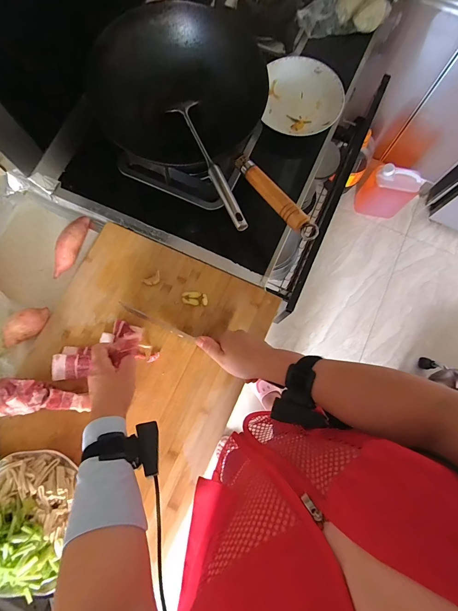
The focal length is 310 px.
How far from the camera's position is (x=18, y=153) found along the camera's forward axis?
1.874 ft

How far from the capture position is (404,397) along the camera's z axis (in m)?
0.336

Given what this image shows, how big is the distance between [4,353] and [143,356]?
0.259 metres

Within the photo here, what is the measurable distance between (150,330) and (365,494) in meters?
0.424

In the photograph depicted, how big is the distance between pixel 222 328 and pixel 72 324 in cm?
28.5

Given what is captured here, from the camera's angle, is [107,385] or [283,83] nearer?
[107,385]

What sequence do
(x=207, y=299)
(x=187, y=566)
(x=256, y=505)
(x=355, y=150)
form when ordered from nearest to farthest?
(x=256, y=505)
(x=187, y=566)
(x=207, y=299)
(x=355, y=150)

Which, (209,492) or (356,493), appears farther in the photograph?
(209,492)

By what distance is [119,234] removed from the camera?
0.619 m

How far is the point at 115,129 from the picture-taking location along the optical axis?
0.634 m

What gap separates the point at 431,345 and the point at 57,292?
147.8 centimetres

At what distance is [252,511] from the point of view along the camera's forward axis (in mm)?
322

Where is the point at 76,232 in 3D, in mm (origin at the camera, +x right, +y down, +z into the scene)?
(-299, -143, 603)

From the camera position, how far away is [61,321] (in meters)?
0.586

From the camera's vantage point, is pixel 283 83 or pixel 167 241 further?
pixel 283 83

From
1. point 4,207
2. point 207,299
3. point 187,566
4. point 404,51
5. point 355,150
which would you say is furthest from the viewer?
point 404,51

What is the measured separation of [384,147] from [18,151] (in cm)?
167.3

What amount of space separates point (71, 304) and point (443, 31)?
1.447 m

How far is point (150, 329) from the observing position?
572mm

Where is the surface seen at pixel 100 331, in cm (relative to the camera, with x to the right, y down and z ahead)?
(-24.1, 4.8, 57.7)

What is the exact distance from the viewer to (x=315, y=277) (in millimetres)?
1422

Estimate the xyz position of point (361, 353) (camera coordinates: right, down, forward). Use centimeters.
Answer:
(60.0, 21.6, 138.9)

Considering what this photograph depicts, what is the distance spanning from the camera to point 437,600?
0.581ft
